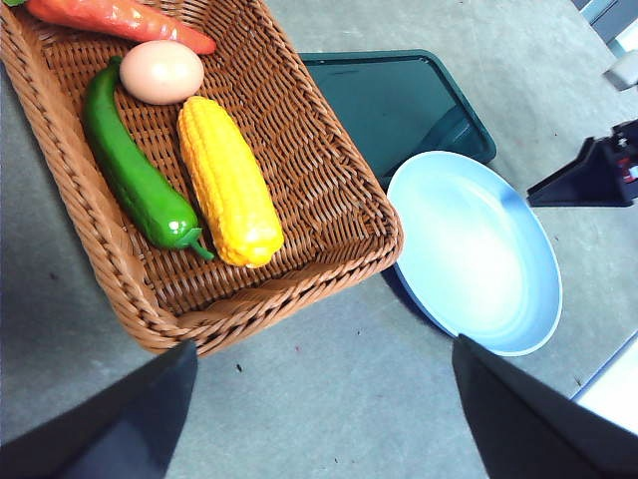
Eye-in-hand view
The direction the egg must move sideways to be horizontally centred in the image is right.
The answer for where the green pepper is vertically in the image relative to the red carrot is down.
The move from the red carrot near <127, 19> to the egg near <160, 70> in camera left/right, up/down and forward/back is 2.4 cm to the right, 3.5 cm down and 0.0 cm forward.
